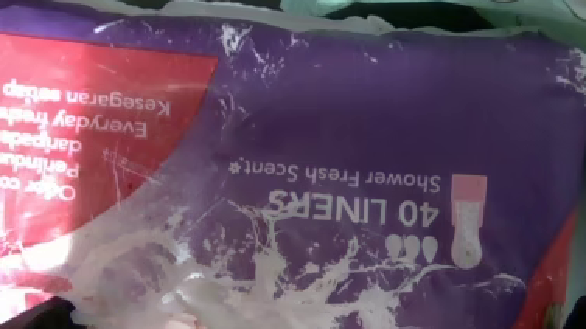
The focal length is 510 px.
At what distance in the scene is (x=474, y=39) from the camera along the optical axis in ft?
0.281

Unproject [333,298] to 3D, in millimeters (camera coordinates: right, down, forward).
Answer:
(7, 23, 87)

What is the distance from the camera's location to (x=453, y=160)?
84 millimetres

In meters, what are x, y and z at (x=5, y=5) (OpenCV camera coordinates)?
(-0.051, -0.029, 0.092)

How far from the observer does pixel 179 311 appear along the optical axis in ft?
0.294

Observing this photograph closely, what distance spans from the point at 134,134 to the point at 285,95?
2.7 cm

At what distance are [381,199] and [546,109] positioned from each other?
32 mm

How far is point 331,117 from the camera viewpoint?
0.085 metres

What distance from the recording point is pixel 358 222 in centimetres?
8.6

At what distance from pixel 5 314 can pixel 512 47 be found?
0.103 meters

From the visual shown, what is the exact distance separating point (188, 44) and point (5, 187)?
1.65 inches

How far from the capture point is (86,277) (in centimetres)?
9.2

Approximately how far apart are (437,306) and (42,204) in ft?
0.234

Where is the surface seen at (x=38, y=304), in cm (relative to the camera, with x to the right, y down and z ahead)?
(-4.6, 2.6, 9.5)

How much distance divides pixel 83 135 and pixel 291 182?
0.037 meters

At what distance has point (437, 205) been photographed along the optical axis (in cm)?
8.4

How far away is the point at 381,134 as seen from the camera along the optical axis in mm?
84

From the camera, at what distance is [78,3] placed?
0.093 m
